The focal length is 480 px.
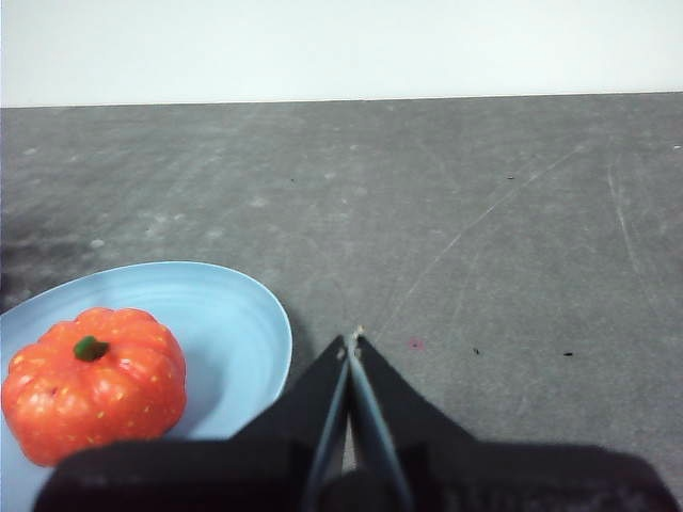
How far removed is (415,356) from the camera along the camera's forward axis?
289 mm

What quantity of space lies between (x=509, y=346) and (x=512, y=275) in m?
0.073

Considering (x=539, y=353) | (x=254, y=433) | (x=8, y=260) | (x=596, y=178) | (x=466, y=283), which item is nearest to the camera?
(x=254, y=433)

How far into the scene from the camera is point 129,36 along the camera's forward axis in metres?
0.725

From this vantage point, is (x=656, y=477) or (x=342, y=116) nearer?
(x=656, y=477)

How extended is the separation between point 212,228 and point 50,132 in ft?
1.363

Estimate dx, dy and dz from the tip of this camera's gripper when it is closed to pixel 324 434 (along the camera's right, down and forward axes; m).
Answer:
(-0.004, 0.005, -0.051)

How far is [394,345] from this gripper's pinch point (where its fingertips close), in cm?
17.0

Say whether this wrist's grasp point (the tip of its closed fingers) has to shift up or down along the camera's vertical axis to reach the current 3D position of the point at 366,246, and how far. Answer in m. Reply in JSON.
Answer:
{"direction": "up", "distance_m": 0.032}

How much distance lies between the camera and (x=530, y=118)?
61.6 cm

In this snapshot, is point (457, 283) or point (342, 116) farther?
point (342, 116)

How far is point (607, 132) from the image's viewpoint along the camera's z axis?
1.839 feet

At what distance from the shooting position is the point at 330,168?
52.5 centimetres

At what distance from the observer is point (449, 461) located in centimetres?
5.5

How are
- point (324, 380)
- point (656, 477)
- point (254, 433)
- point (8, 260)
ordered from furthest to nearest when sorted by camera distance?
point (8, 260), point (324, 380), point (254, 433), point (656, 477)

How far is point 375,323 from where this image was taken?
12.43 inches

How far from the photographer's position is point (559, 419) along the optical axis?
247 mm

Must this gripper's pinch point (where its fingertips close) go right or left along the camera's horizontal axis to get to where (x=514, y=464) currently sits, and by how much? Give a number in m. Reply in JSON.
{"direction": "right", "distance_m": 0.019}

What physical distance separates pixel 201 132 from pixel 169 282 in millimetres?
363

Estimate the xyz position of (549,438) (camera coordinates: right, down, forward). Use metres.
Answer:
(0.098, 0.091, 0.239)

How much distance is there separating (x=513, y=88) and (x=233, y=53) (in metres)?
0.417

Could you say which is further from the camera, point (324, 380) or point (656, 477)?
point (324, 380)

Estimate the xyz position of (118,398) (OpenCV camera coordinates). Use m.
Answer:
(-0.100, 0.063, 0.210)

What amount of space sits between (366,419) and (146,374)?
16.0cm

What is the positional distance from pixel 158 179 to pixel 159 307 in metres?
0.239

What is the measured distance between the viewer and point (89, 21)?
2.360 ft

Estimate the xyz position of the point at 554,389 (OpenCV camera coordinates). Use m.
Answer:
(0.111, 0.074, 0.263)
